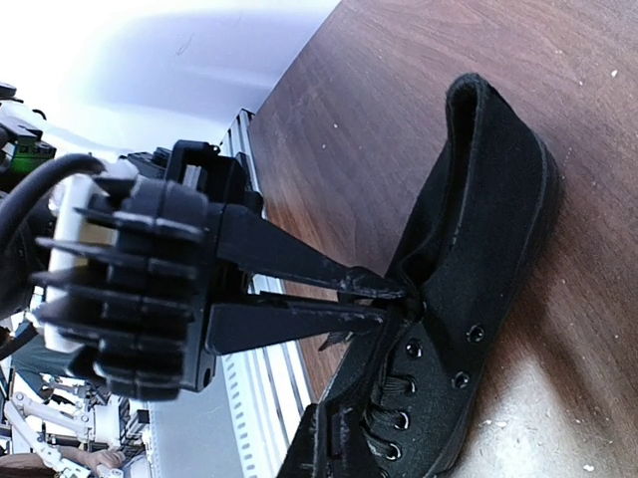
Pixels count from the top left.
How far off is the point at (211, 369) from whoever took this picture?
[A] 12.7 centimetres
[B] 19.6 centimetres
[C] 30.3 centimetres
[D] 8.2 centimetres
[A]
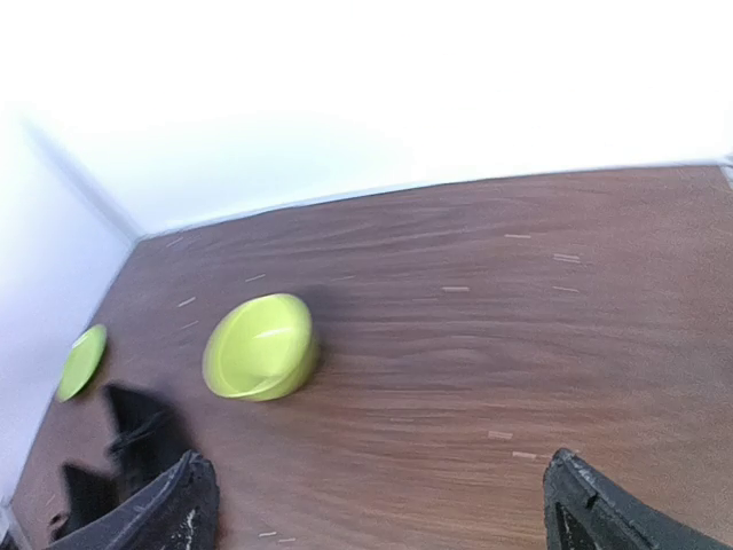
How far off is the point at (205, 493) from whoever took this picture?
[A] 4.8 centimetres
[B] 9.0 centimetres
[B]
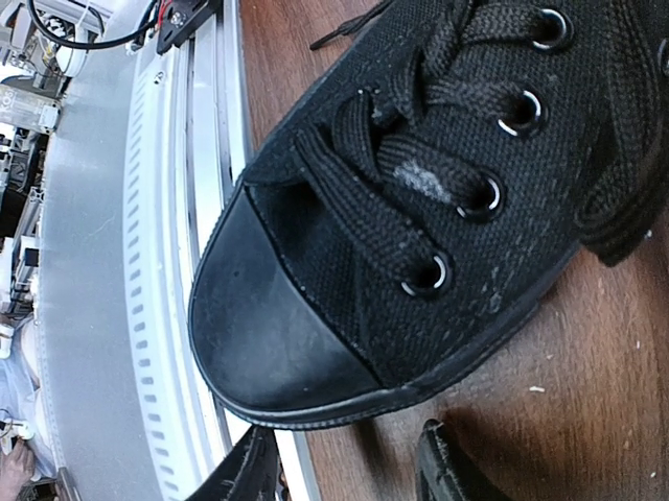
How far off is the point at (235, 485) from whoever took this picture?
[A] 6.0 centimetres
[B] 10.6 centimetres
[A]
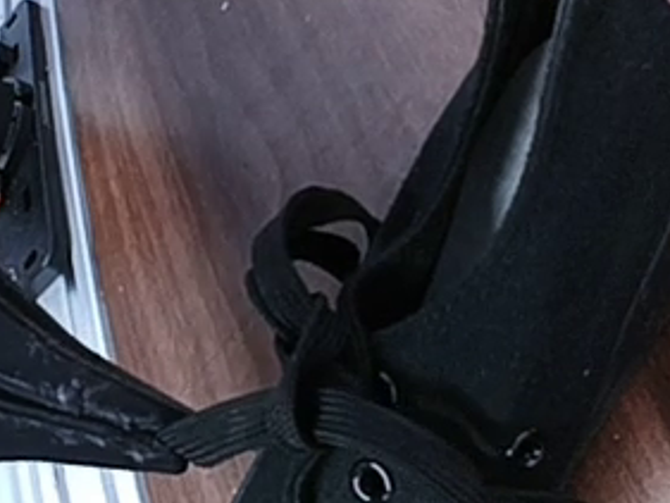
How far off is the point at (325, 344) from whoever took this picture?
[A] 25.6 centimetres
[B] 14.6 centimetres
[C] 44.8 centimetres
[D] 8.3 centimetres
[B]
